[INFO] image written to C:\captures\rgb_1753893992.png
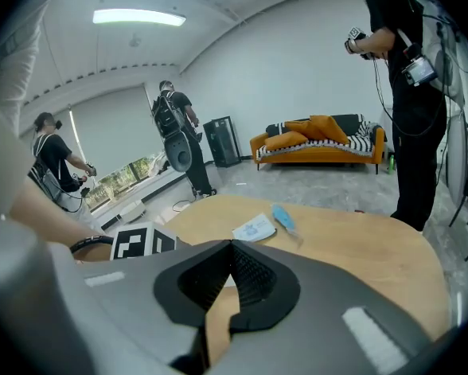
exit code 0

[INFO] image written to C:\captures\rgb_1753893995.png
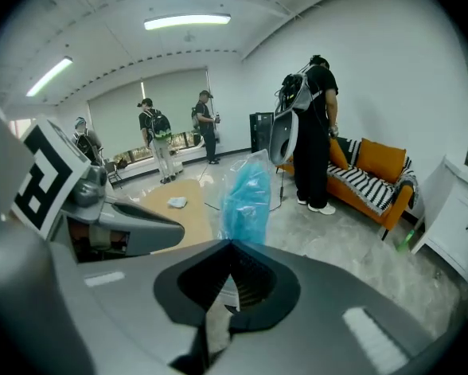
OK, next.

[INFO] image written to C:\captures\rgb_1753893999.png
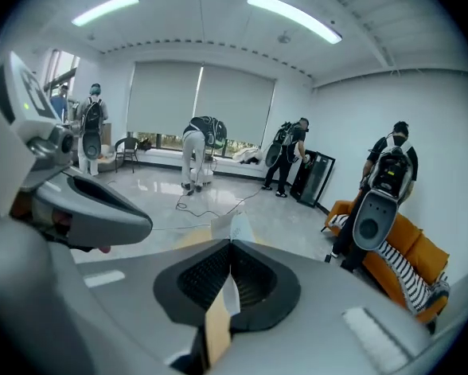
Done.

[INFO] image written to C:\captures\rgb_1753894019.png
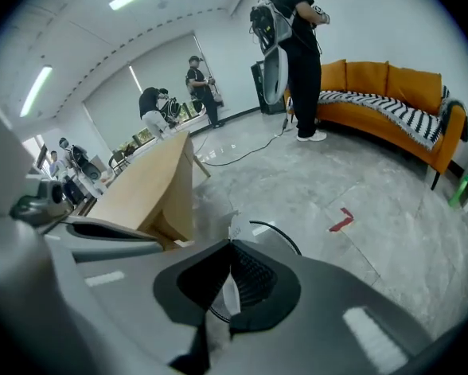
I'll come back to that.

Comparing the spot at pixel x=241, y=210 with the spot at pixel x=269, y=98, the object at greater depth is the spot at pixel x=269, y=98.
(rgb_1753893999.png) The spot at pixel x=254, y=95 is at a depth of 2.27 m.
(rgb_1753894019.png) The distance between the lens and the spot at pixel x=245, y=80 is 2.30 m.
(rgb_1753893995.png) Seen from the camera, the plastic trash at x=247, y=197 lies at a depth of 0.12 m.
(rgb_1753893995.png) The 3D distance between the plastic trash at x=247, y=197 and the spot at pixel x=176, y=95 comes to 3.51 m.
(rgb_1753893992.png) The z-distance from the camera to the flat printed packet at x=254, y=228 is 0.40 m.
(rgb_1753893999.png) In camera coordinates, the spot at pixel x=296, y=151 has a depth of 1.99 m.
